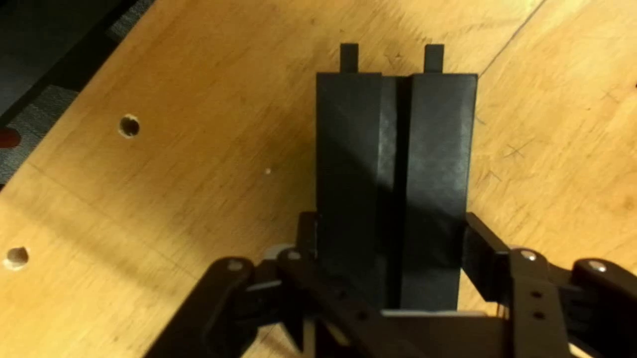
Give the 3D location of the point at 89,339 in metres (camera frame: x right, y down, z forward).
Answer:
(-0.114, 0.079, 0.181)

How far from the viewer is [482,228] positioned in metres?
0.143

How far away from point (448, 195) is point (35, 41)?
270 mm

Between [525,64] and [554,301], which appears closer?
[554,301]

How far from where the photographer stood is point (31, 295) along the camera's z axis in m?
0.175

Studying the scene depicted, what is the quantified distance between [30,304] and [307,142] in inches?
6.09

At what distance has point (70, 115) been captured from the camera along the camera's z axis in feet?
0.552

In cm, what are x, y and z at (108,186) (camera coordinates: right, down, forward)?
(-10.1, 0.3, 17.4)

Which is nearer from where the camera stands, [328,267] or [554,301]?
[554,301]

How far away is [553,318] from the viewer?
0.086 meters

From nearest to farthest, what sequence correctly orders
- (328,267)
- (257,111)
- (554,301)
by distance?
(554,301) → (328,267) → (257,111)

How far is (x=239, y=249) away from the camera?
0.611 ft

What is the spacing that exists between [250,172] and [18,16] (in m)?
0.194

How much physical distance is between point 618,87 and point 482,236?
146 mm

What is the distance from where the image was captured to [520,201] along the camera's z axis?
0.205m

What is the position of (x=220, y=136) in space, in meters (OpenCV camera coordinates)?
(-0.049, -0.022, 0.178)

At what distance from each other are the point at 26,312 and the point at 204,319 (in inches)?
5.66

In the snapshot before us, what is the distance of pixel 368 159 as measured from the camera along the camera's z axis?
0.484 feet

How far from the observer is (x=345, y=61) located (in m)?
0.151

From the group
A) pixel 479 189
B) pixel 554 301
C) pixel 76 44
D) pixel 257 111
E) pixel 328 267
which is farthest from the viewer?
pixel 76 44

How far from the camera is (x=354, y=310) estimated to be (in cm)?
8.8

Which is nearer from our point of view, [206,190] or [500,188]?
[206,190]

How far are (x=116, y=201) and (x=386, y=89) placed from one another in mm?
136
